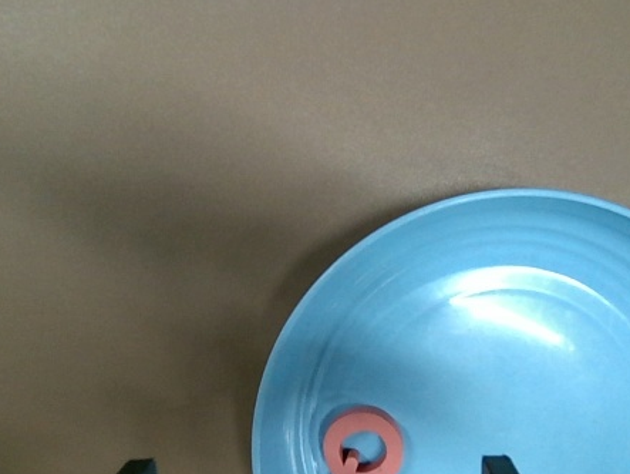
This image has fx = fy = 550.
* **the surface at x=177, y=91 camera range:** 224 mm
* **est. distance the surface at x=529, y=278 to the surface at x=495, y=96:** 73 mm
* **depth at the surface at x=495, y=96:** 215 mm
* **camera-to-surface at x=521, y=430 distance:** 215 mm
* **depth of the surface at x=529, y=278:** 212 mm
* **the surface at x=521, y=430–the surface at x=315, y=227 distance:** 118 mm
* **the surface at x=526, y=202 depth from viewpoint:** 194 mm
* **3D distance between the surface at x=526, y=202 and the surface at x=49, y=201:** 186 mm
